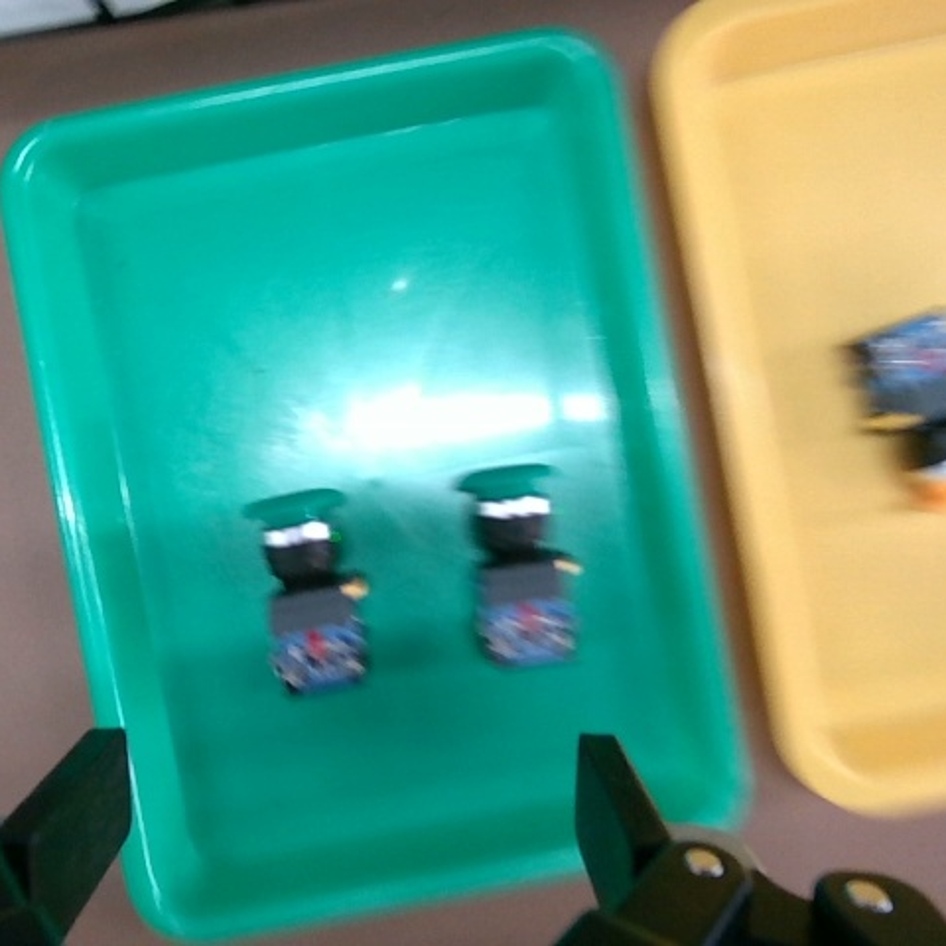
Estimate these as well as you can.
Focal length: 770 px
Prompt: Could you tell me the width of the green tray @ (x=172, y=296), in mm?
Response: 252 millimetres

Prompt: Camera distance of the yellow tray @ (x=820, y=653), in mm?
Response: 327 millimetres

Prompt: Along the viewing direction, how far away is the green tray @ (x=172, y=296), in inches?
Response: 12.9 inches

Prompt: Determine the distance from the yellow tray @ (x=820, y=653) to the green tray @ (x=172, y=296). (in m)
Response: 0.319 metres

